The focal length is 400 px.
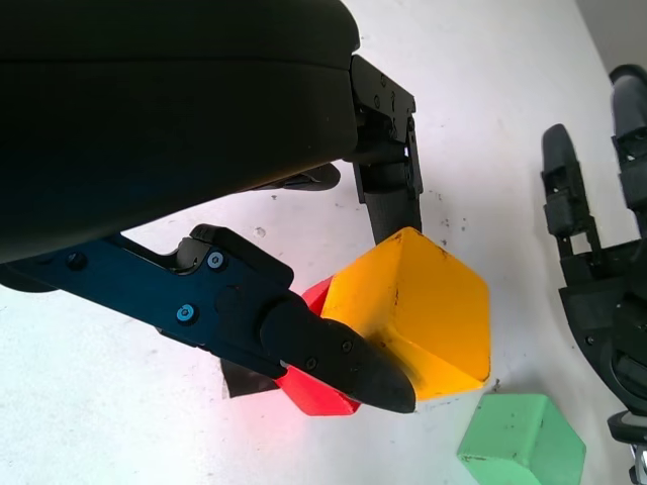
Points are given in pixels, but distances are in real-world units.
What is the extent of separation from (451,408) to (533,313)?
12.4 cm

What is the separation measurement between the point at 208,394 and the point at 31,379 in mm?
70

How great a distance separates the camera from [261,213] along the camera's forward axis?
226 mm

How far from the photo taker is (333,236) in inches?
9.70

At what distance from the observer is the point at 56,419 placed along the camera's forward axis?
15.5cm

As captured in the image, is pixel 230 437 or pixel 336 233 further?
pixel 336 233

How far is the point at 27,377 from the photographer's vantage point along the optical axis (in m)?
0.155

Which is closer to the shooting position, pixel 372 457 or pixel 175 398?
pixel 175 398

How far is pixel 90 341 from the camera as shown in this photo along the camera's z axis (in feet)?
0.551

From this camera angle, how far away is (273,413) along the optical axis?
0.646ft

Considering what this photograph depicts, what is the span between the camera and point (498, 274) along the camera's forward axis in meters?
0.318

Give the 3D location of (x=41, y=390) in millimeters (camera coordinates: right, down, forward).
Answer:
(-111, 60, 156)

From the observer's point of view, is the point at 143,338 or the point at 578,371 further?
the point at 578,371

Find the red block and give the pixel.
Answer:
(313, 389)

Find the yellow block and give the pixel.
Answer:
(419, 313)

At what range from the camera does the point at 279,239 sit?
0.228 meters

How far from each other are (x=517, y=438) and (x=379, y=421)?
0.089 meters

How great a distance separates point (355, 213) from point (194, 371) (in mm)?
136

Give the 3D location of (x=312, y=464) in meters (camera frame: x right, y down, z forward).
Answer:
(-0.005, 0.114, 0.200)
